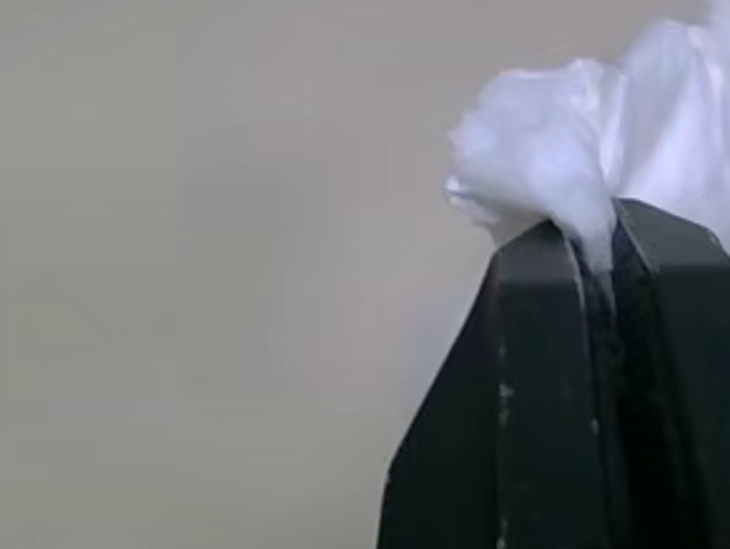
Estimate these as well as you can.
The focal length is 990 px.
what depth is the crumpled white wad at (x=620, y=141) at
Round it. Tell me briefly.
Answer: 11 centimetres, roughly.
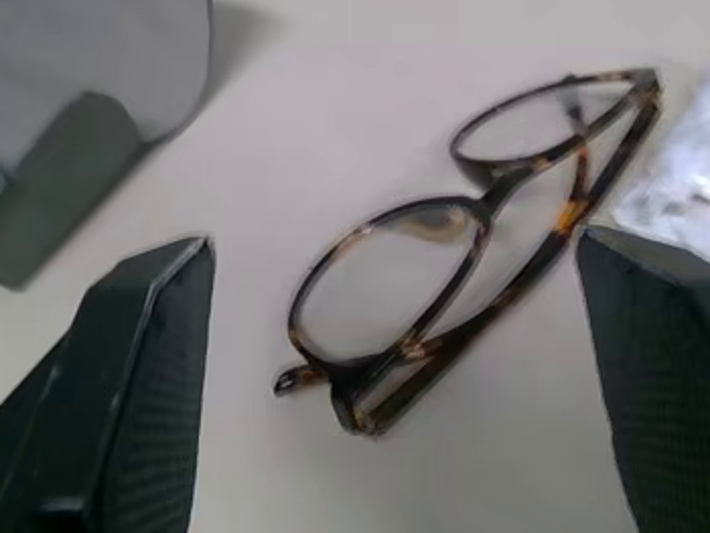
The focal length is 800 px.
what depth is the spot at (x=540, y=207) at
Round it. Tell me briefly.
Answer: 21 centimetres, roughly.
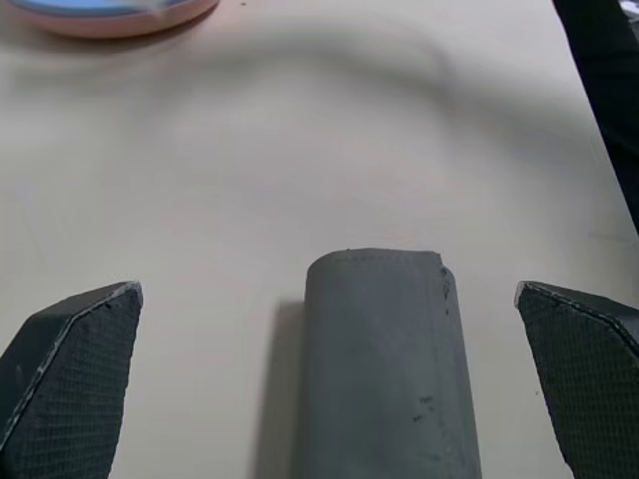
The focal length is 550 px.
what depth is the case at (x=383, y=417) at
Round it. Tell me briefly.
Answer: 17 centimetres, roughly.
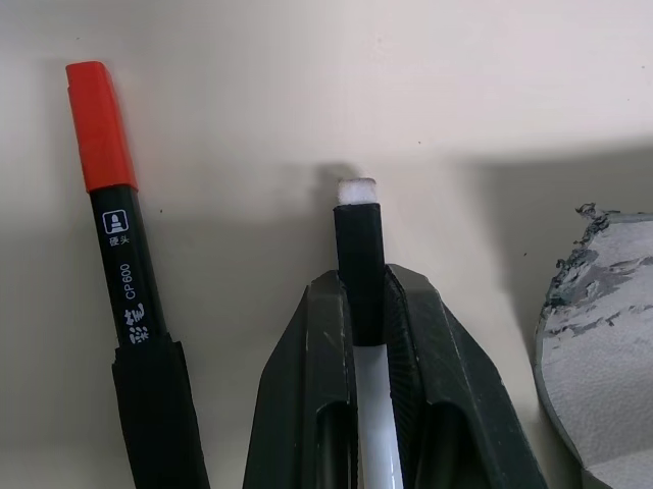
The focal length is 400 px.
what depth is the white-bodied marker at (x=357, y=255) at
Round it. Tell me briefly.
Answer: 10 centimetres, roughly.
